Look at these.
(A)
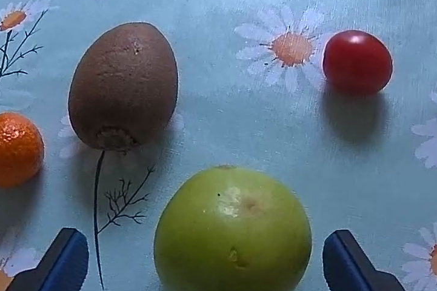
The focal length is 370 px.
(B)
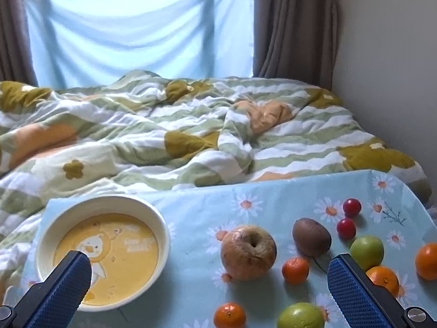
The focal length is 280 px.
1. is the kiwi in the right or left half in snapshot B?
right
